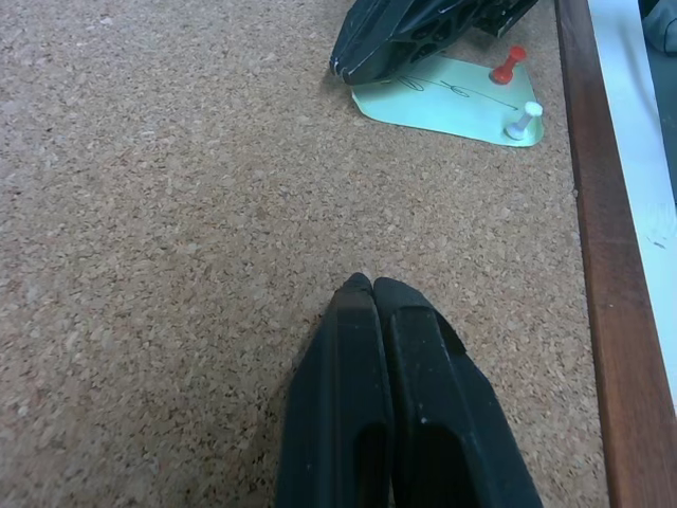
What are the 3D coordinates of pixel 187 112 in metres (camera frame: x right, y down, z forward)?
(-0.048, -0.046, 0.132)

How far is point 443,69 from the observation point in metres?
0.171

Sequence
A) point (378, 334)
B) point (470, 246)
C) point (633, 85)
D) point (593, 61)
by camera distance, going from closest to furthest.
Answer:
point (378, 334) < point (470, 246) < point (593, 61) < point (633, 85)

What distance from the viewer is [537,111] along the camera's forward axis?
14.2 cm

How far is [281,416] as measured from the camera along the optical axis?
0.088 meters

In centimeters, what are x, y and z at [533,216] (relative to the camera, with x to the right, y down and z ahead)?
(6.2, -1.3, 13.2)

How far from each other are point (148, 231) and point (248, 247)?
0.026m

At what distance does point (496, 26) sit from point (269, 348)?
166 millimetres

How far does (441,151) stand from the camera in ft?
0.466

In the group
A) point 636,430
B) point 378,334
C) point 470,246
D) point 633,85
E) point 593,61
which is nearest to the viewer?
point 378,334

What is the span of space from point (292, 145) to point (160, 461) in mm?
93

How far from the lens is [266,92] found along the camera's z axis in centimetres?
14.4

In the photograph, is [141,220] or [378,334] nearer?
[378,334]

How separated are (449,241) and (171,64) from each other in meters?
0.112

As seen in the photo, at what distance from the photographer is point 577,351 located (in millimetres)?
108

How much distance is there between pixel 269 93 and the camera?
14.4 cm

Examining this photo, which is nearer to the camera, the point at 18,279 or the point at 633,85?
the point at 18,279

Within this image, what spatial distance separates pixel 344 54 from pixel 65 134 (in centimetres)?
9.0

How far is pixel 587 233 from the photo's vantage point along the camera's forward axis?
5.12 inches

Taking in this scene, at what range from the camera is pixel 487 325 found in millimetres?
108

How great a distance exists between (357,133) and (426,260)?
0.052m

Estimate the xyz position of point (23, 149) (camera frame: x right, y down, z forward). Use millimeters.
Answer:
(-87, -30, 114)

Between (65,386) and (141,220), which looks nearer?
(65,386)
